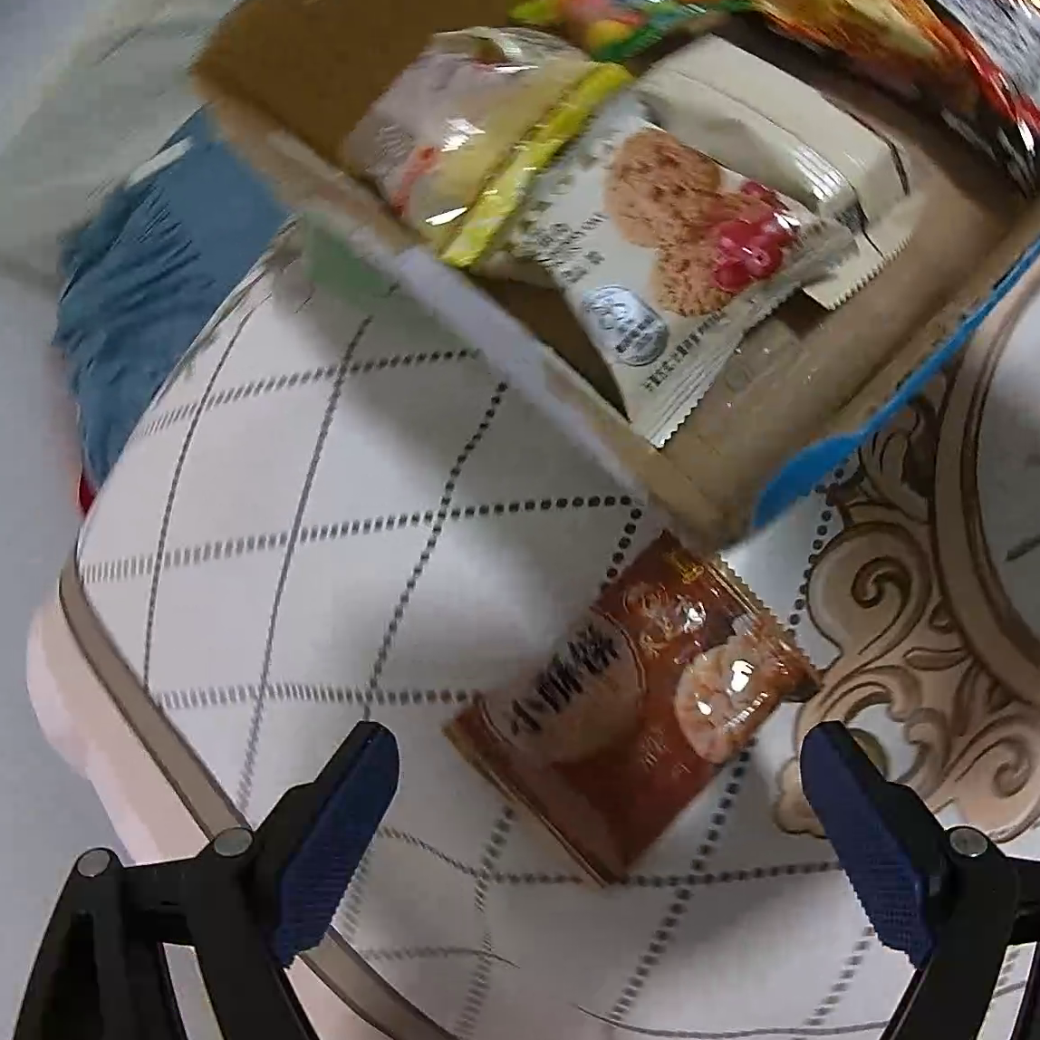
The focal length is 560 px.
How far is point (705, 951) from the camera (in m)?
0.132
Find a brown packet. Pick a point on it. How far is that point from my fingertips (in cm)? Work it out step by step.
Where the fingertips would meet: pixel (595, 712), depth: about 13.1 cm
Brown packet: pixel (675, 663), depth: about 14.6 cm
Ahead = object depth - fingertip depth = 14.6 - 13.1 = 1.5 cm
Right of the fingertips: about 2.1 cm
Down from the fingertips: about -0.9 cm
Straight-line distance = sqrt(ahead^2 + right^2 + down^2) = sqrt(1.5^2 + 2.1^2 + (-0.9)^2) = 2.7 cm
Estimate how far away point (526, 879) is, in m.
0.146
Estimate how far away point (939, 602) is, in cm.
13.8
